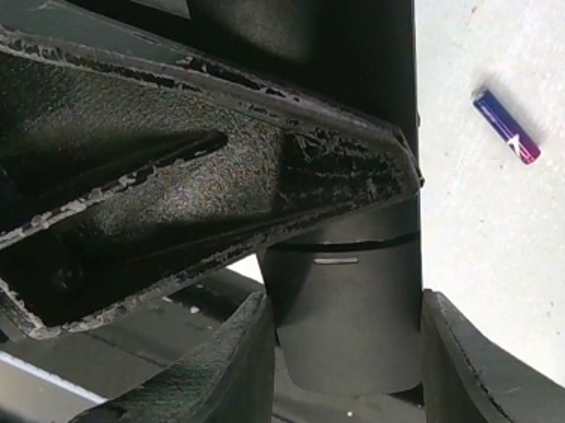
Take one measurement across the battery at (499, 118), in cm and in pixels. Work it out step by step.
True size ≈ 4.3 cm
Opposite edges: (479, 95), (535, 159)
Apparent size = sqrt((535 - 479)^2 + (159 - 95)^2) = 85 px
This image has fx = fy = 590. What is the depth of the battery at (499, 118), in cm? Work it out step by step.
Distance = focal length * true size / apparent size = 590 * 4.3 / 85 = 29.8 cm
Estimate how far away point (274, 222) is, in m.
0.116
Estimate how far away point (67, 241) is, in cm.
12.2
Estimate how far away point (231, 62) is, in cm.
10.4
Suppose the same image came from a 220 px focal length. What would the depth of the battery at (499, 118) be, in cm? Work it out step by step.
Distance = focal length * true size / apparent size = 220 * 4.3 / 85 = 11.1 cm
